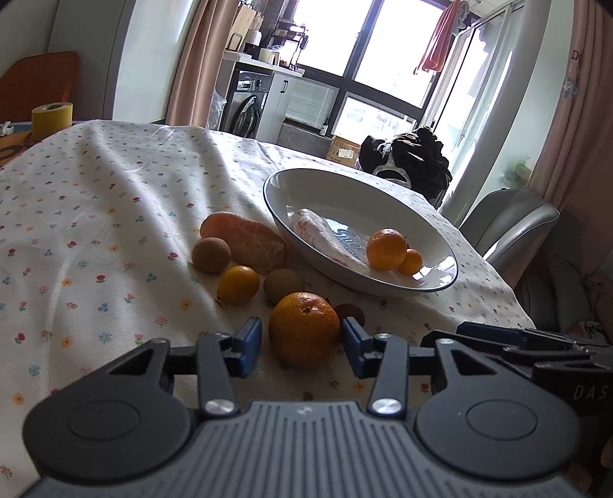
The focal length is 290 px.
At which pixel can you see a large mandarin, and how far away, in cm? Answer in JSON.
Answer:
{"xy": [305, 330], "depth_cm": 13.5}

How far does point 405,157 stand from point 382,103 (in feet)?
5.437

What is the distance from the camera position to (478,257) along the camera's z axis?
1.330ft

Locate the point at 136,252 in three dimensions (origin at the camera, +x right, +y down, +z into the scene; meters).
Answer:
(-0.120, -0.002, 0.180)

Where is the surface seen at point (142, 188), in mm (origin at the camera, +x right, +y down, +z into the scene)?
(-153, -64, 236)

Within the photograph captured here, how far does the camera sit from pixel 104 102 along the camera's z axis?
2.174 feet

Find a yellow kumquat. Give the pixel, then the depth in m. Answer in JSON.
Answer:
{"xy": [238, 284], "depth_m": 0.173}

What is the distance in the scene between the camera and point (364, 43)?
2107mm

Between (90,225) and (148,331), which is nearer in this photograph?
(148,331)

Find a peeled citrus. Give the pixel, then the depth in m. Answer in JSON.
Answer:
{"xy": [245, 241], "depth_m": 0.214}

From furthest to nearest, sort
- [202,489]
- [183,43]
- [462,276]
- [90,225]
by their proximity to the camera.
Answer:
[183,43] > [462,276] > [90,225] > [202,489]

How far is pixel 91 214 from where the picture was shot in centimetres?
19.3

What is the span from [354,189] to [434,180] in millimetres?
959

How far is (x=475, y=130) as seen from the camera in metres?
1.235

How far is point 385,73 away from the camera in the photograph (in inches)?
87.96

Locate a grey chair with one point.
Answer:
(509,226)

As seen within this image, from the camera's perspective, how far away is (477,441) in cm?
4.2

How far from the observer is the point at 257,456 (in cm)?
4.4

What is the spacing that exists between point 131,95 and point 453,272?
1.055 metres

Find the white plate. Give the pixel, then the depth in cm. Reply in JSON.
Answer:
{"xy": [291, 180], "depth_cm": 29.9}

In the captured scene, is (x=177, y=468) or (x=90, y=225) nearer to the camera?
(x=177, y=468)

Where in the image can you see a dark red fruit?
[350, 310]

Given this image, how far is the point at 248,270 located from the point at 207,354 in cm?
9.9
